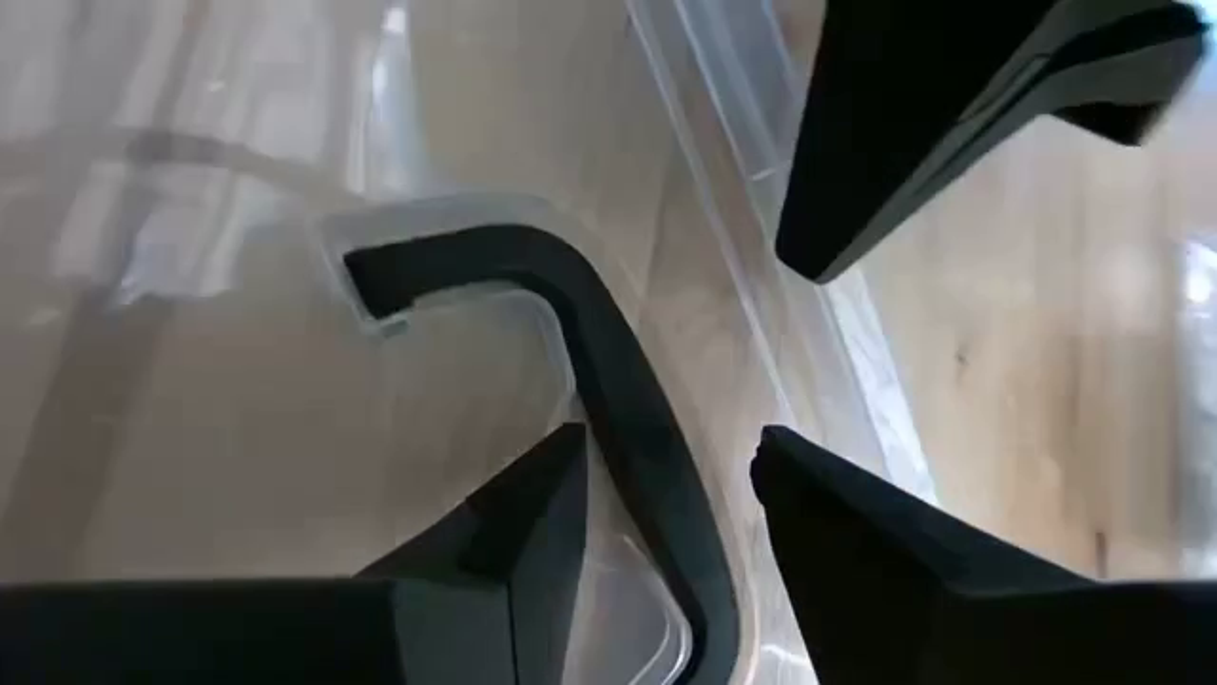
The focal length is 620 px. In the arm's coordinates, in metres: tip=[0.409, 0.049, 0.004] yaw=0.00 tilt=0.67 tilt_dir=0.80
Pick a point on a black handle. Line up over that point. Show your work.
Black handle: at (605, 362)
Where the gripper would land: (643, 444)
Gap right in the picture ~ -0.008 m
Gap up in the picture ~ 0.015 m
Picture right, in the arm's axes = (cos(yaw), sin(yaw)) = (cos(0.00), sin(0.00)) = (1.000, 0.000)
Picture up, in the arm's axes = (-sin(yaw), cos(yaw)) = (0.000, 1.000)
Move = gap right * picture right + gap up * picture up = -0.008 * (1.000, 0.000) + 0.015 * (0.000, 1.000) = (-0.008, 0.015) m
Goal = tip + move = (0.409, 0.049) + (-0.008, 0.015) = (0.401, 0.064) m
Length of the move = sqrt((-0.008)**2 + 0.015**2) = 0.017 m
Lined up to begin with (within 0.02 m)? 0.017 < 0.02, so yes
